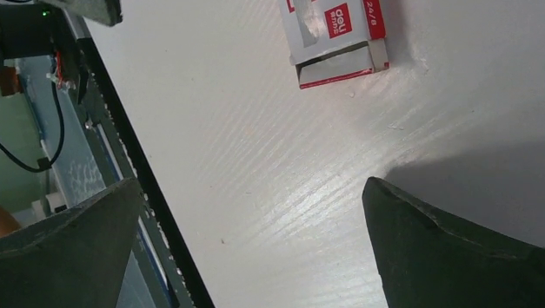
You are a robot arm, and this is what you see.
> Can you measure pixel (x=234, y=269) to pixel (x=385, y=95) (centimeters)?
18.2 cm
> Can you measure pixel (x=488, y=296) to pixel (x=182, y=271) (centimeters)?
32.1 cm
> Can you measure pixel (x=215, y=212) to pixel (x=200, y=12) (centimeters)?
13.7 cm
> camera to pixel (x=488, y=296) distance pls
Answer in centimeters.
7.4 cm
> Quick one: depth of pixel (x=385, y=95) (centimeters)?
13.7 cm
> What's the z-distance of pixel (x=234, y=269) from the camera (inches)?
10.6 in
